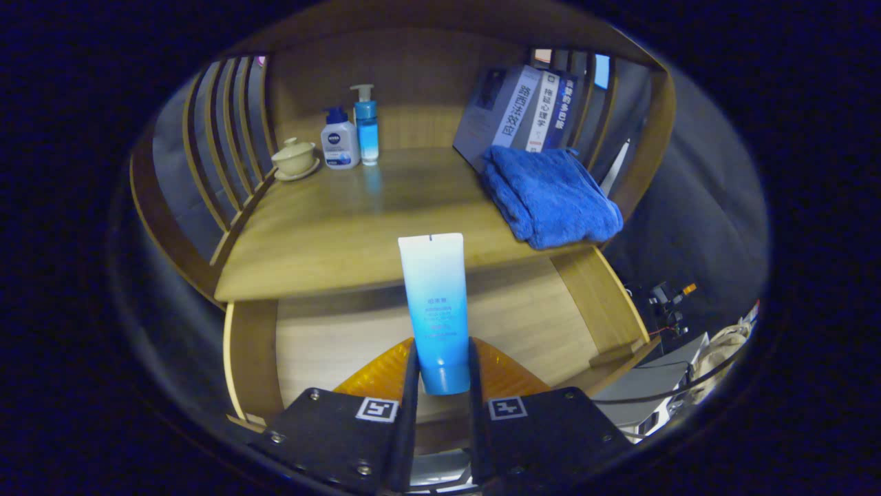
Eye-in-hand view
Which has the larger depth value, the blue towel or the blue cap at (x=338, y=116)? blue cap
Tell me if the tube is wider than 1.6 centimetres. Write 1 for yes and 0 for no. 1
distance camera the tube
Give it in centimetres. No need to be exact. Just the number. 12
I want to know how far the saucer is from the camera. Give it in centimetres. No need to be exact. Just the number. 31
